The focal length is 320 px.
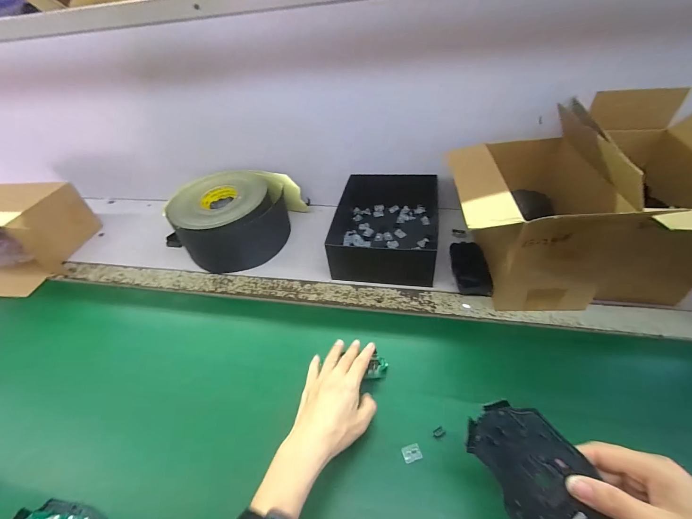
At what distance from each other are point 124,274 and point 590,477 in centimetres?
78.1

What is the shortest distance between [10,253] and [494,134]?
1080 millimetres

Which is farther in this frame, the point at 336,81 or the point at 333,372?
the point at 336,81

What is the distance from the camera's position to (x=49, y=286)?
65.3 cm

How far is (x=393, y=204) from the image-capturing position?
742 mm

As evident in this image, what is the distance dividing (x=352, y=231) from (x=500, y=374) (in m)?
0.378

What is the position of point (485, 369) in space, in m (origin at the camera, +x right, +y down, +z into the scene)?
(0.210, 0.166, 0.476)

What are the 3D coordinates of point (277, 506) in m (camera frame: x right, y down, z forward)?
(-0.062, 0.222, 0.284)

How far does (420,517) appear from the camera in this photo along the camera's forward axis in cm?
32.7

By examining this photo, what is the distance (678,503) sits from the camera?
221 mm

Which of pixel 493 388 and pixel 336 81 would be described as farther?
pixel 336 81

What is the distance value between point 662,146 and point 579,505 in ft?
1.883

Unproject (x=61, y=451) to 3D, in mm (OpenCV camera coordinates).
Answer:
(-377, 254, 418)

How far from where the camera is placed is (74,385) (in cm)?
47.7

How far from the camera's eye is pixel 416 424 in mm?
404

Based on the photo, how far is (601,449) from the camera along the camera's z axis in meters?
0.260

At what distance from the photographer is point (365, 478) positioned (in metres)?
0.363

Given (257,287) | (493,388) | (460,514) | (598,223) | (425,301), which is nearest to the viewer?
(460,514)

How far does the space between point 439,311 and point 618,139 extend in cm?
48.8

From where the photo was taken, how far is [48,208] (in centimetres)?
69.0

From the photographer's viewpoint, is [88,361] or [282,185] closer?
[88,361]

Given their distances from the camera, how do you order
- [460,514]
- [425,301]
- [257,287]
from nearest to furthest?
[460,514], [425,301], [257,287]

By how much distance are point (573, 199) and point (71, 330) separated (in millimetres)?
903
